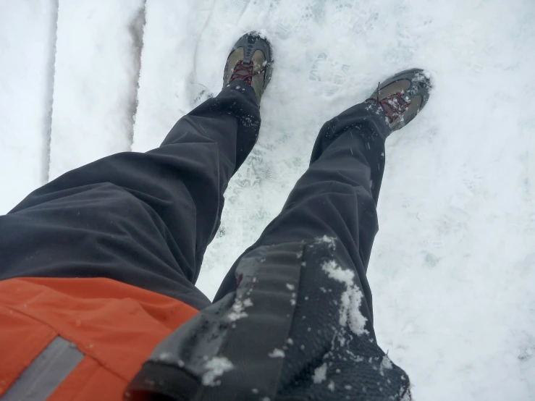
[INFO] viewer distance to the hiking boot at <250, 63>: 114 centimeters
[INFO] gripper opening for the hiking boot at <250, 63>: 12 centimeters
